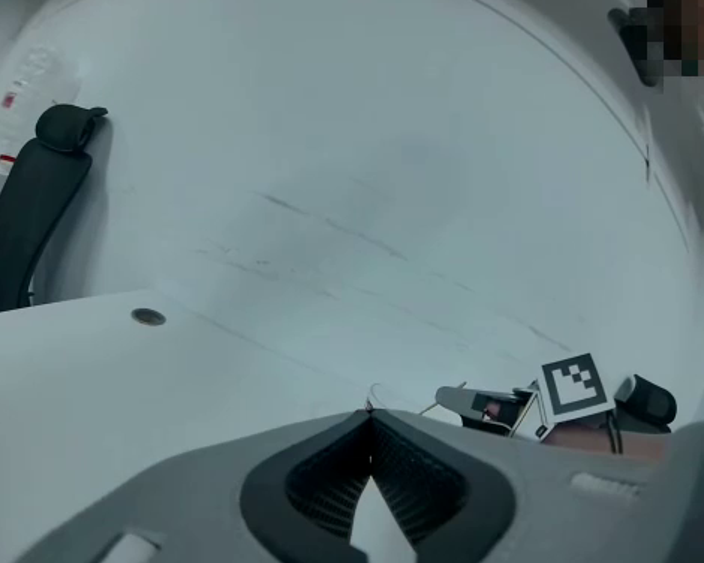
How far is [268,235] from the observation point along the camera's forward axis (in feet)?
1.598

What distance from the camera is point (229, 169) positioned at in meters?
0.478

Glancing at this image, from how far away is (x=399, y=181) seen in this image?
1.606 ft

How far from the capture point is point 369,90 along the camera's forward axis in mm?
478

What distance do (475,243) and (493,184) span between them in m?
0.168

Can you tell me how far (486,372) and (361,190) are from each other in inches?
22.02

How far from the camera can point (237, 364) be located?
49.5 cm

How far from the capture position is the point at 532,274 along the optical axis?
0.507m

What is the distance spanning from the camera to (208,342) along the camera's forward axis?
491 millimetres

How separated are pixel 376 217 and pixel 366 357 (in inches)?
12.52

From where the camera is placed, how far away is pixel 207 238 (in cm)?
48.3

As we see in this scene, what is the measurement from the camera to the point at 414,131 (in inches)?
19.09

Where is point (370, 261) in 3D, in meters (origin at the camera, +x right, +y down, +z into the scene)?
(0.041, -0.045, 0.495)

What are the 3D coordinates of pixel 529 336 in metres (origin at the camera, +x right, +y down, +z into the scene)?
(0.499, 0.149, 0.514)

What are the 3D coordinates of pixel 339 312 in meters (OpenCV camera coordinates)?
(-0.029, 0.068, 0.498)

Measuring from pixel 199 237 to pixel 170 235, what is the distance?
9.1cm

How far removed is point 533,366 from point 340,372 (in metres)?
0.569

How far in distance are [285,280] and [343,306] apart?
0.140 m
